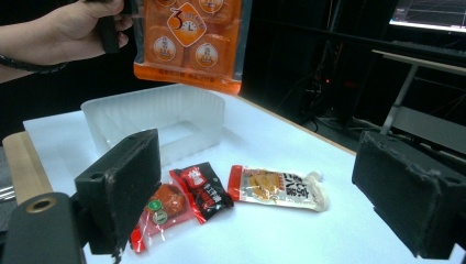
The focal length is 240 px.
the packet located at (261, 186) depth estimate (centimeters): 38
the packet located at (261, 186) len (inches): 6
